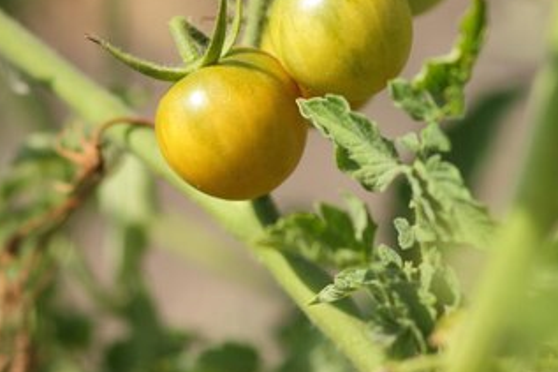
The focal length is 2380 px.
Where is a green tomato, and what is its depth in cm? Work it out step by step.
Position in the image: (233, 126)
Opposite edges: (169, 166), (296, 85)
Apparent span = √((296 - 169)² + (166 - 85)²) = 151 px
Actual span ≈ 3.1 cm
Depth = focal length · actual span / apparent span = 2380 · 3.1 / 151 = 48.9 cm
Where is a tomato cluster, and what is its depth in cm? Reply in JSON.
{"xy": [305, 44], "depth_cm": 48.9}
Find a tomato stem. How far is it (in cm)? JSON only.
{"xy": [532, 173], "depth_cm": 44.9}
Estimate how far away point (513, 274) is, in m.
0.44
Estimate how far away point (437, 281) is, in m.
0.50
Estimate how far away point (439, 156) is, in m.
0.48
